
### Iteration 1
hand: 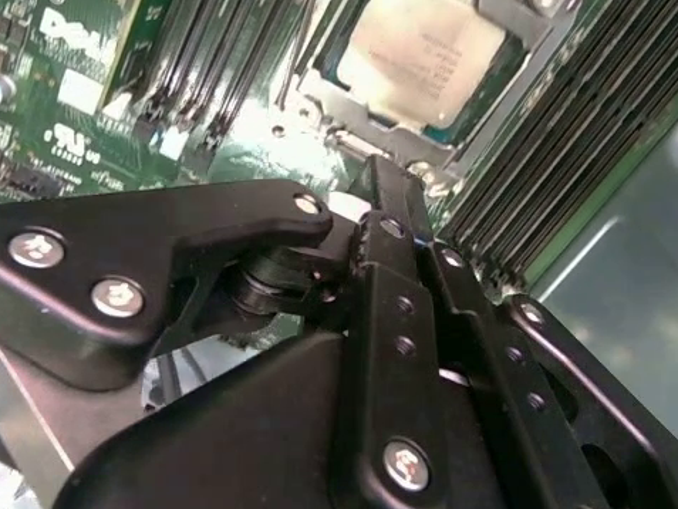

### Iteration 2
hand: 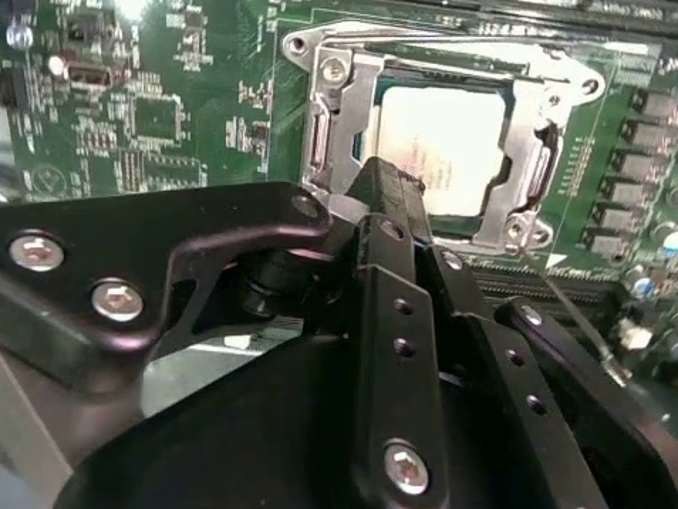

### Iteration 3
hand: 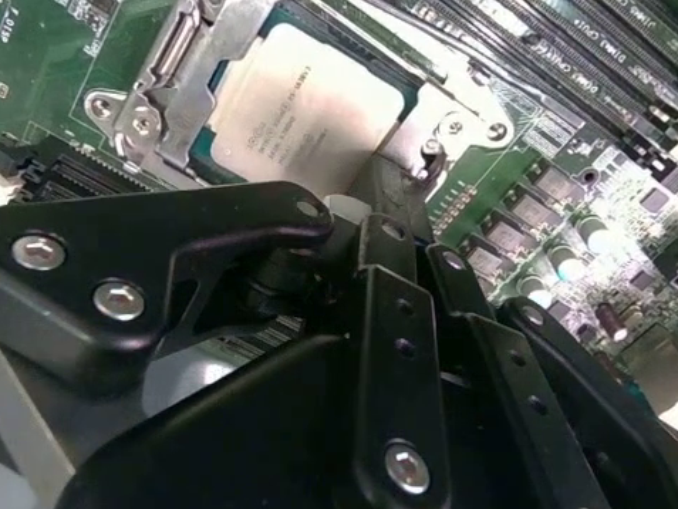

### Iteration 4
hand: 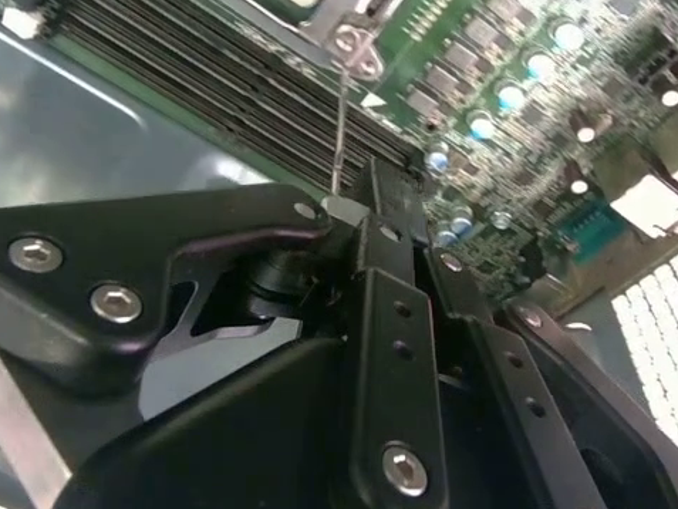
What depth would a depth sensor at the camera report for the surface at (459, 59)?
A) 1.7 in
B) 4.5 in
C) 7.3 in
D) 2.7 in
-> C
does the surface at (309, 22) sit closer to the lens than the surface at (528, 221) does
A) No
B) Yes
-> B
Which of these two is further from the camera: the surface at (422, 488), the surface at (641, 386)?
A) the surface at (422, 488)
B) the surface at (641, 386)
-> B
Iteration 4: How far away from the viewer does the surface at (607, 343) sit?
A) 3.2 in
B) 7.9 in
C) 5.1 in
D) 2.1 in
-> B
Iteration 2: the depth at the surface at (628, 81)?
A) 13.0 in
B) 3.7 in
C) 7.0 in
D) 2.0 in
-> C
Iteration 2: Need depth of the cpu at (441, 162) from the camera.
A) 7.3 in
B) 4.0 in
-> A
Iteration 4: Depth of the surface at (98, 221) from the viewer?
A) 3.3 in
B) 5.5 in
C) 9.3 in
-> A
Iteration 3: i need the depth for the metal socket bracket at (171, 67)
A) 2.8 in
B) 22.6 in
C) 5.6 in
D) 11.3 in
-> C
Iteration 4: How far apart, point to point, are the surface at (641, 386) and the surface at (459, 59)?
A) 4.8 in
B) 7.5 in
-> A
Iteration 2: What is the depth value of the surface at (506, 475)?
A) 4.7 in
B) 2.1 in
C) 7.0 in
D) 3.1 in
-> D
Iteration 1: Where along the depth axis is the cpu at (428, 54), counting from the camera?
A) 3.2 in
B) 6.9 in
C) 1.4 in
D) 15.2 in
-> B
